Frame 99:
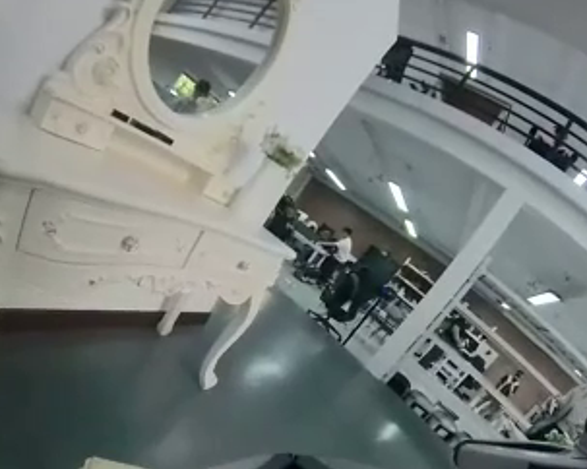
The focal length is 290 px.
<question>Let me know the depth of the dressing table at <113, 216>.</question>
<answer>Roughly 0.50 m</answer>
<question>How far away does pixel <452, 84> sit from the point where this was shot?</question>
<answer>Roughly 3.26 m</answer>
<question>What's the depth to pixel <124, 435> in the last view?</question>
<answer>Roughly 0.73 m</answer>
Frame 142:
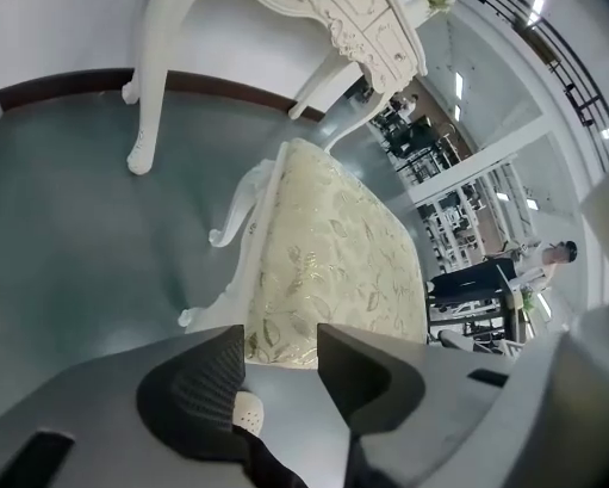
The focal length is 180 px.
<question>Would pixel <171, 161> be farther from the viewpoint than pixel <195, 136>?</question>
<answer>Nope</answer>
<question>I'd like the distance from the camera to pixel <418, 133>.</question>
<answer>Roughly 2.52 m</answer>
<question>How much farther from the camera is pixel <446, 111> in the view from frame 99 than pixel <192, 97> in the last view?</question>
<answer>2.30 m</answer>
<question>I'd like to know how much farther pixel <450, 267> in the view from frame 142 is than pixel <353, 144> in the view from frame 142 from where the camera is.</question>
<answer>Roughly 0.90 m</answer>
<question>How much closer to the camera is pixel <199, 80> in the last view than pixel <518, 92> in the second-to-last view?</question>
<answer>2.33 m</answer>
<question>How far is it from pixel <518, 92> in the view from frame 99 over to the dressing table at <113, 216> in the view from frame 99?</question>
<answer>Roughly 4.09 m</answer>
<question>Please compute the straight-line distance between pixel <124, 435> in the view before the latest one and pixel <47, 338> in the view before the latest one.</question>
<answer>Roughly 0.50 m</answer>
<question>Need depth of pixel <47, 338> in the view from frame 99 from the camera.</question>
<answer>Roughly 0.88 m</answer>
